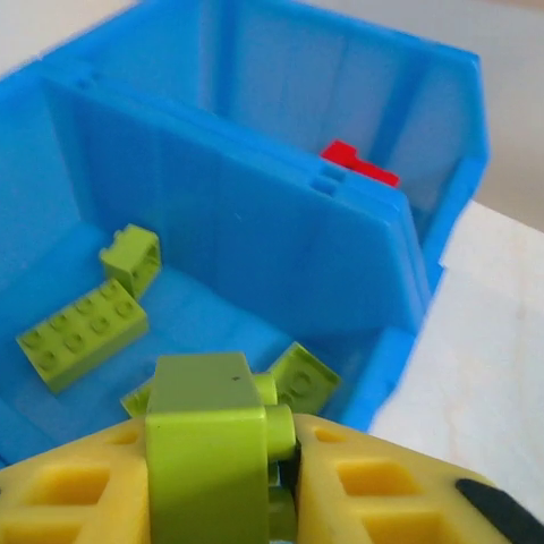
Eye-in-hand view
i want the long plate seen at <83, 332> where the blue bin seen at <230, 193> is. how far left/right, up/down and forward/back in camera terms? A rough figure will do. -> 79 mm to the right, 71 mm up, 29 mm back
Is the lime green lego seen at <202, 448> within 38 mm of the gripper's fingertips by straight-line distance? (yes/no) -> Yes
